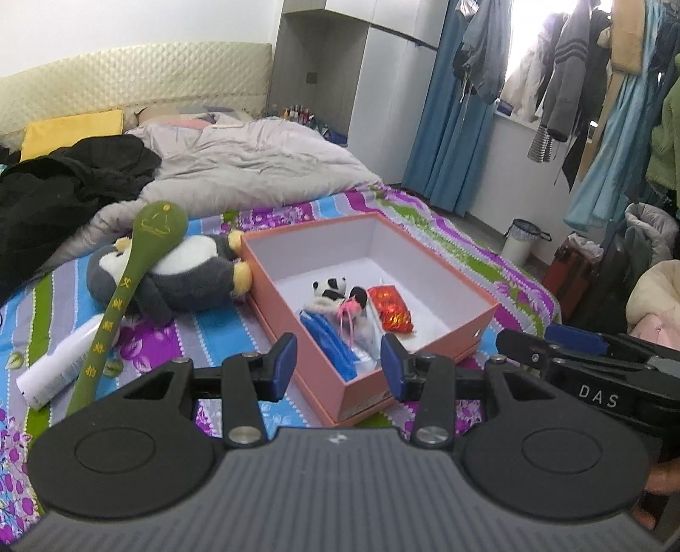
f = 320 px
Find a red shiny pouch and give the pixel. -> (390, 313)
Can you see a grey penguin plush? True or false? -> true
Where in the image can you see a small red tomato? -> This photo doesn't show any small red tomato.
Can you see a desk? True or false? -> false
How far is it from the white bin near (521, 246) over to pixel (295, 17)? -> about 225.9 centimeters
